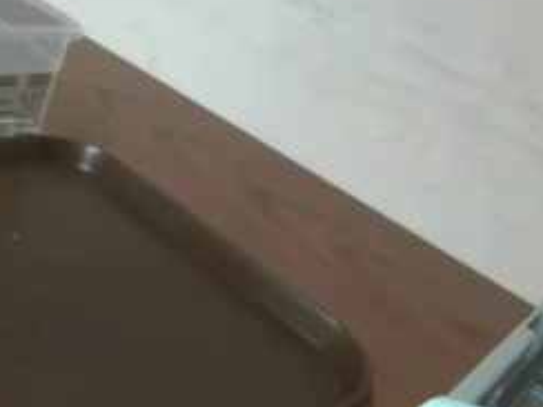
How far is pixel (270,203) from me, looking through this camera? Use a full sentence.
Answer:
The estimated depth of pixel (270,203) from the camera is 60.8 cm.
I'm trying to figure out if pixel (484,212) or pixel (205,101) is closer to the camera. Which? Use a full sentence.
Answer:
Comparing how far pixel (484,212) and pixel (205,101) are from the camera, the nearer is pixel (484,212).
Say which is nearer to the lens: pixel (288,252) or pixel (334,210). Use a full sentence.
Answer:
Of pixel (288,252) and pixel (334,210), the lower depth value goes to pixel (288,252).
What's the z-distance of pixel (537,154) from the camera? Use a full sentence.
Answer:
Pixel (537,154) is at a depth of 60.0 cm.
